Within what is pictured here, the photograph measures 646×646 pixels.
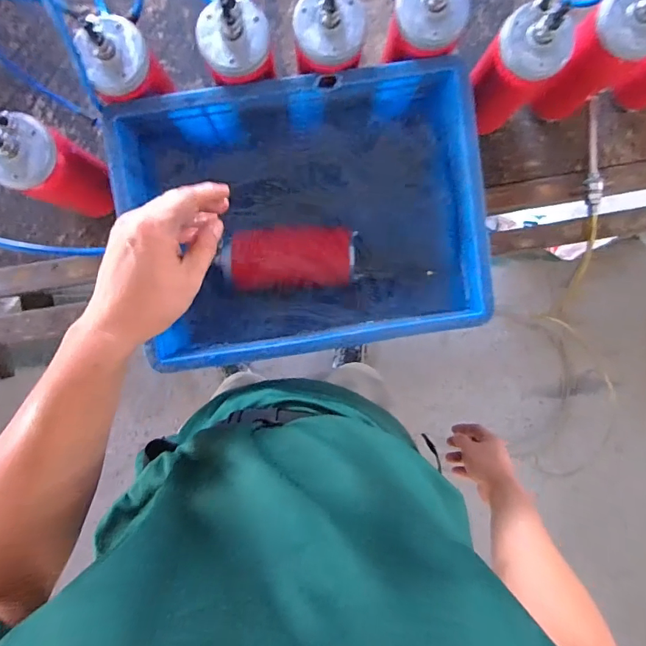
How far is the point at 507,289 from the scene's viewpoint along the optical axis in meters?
1.465

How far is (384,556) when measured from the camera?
0.827ft

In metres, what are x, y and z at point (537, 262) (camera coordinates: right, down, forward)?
(0.716, -0.202, 1.398)

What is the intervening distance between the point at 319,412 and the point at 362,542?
0.201 m

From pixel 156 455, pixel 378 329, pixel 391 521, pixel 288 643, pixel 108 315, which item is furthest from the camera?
pixel 378 329

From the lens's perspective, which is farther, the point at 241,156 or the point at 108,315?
the point at 241,156

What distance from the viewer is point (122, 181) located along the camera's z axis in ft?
1.489

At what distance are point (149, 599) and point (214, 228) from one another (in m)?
0.280

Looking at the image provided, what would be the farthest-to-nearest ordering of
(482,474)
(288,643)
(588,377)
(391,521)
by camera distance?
(588,377), (482,474), (391,521), (288,643)

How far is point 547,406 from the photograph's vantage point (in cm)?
142.4

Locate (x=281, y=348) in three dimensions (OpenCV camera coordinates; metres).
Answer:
(-0.047, 0.029, 0.480)

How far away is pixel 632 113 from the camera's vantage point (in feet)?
1.989

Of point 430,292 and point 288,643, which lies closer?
point 288,643

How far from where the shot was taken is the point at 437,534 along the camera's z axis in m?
0.300

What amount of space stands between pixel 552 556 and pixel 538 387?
1.103 metres

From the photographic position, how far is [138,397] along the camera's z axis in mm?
1340

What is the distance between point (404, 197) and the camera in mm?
550

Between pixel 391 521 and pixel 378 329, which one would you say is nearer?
pixel 391 521

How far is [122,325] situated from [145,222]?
8.1 centimetres

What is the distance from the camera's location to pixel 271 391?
48.3cm

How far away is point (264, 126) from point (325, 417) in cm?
36.0

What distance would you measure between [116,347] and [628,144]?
2.355 ft

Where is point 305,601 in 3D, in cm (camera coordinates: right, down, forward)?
(-0.9, 14.7, 22.1)
